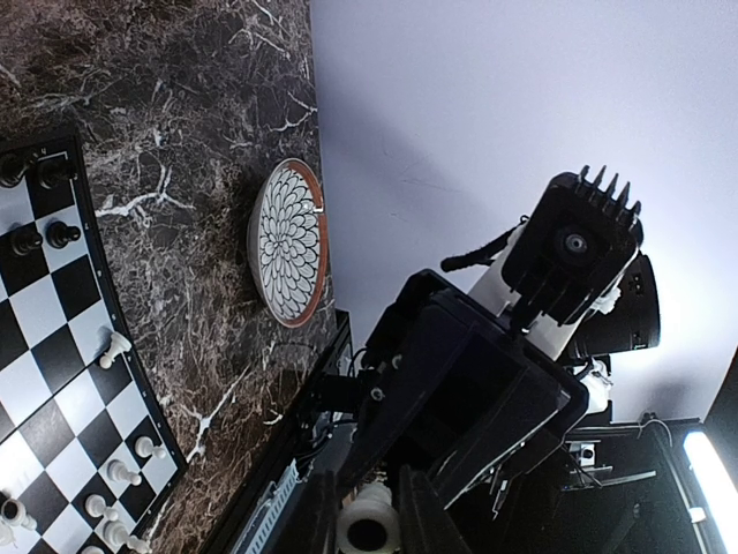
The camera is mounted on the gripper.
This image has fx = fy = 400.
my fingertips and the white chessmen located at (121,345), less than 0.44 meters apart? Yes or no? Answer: yes
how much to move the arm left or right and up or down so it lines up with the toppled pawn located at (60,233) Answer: 0.169 meters left and 0.038 meters up
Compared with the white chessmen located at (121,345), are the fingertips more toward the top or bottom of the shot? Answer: bottom
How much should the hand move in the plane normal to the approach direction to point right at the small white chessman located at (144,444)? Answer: 0.158 meters left and 0.121 meters down
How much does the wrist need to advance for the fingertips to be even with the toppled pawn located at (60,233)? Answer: 0.108 meters
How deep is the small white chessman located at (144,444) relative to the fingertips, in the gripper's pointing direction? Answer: 0.108 meters
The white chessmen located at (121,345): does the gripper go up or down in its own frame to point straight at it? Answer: down
